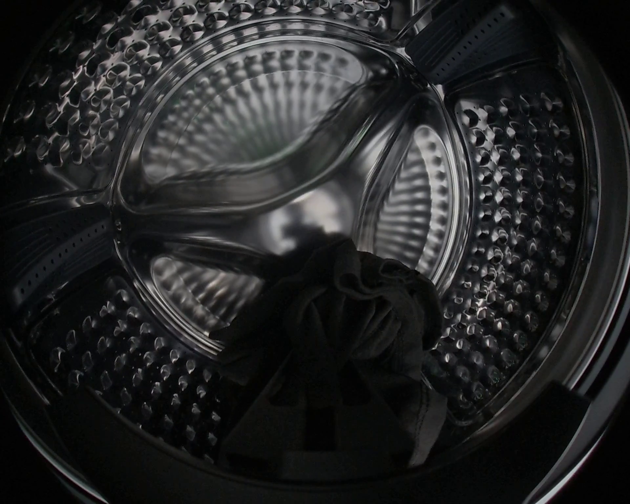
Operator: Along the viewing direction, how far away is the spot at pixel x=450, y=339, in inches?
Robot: 8.0
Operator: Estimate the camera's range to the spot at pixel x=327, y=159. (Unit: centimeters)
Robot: 14.5
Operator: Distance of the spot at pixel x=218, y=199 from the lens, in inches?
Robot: 5.7
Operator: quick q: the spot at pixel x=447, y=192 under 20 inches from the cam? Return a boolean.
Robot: true
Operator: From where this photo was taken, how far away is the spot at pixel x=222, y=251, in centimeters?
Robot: 16.2
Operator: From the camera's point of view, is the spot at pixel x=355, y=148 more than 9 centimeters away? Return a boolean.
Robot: true
